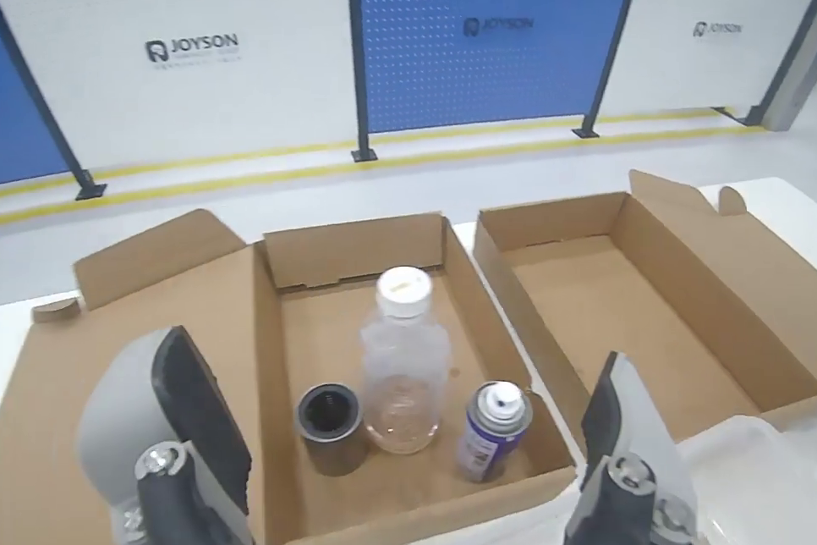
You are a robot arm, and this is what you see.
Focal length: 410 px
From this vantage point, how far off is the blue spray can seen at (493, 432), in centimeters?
Around 27.1 centimeters.
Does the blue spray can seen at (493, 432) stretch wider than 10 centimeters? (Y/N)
N.
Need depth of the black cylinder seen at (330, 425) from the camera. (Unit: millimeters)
The camera is 318 millimeters from the black cylinder seen at (330, 425).
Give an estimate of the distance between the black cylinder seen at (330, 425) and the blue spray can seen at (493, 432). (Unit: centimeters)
The distance is about 12.6 centimeters.
